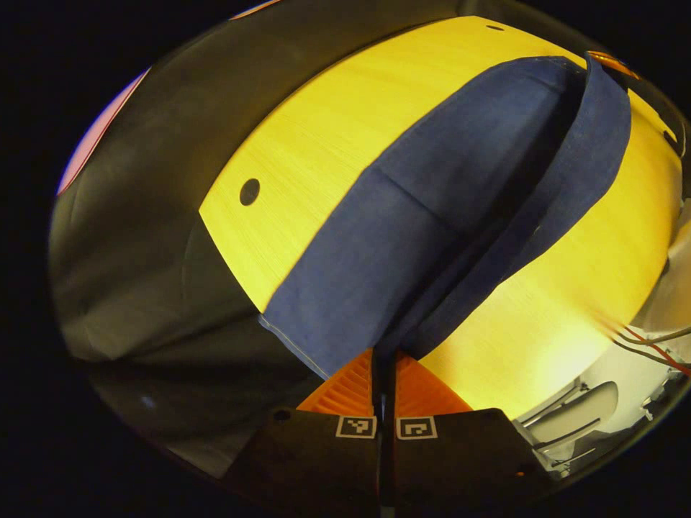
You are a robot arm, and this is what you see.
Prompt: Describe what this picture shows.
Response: A gripper with orange fingers is at the edge of a yellow surface where a piece of dark blue fabric lies partly folded, with dark material around it and some wires at the right.

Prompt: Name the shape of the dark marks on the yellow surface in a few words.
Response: Round, like dots

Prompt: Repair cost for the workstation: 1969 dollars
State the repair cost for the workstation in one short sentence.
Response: The repair cost is 1969 dollars.

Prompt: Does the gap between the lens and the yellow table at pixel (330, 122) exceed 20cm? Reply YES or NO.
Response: YES

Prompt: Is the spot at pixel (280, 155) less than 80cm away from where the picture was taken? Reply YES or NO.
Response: YES

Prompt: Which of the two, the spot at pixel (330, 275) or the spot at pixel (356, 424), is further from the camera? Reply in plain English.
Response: The spot at pixel (330, 275) lies farther out.

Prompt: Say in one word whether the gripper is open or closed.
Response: Closed

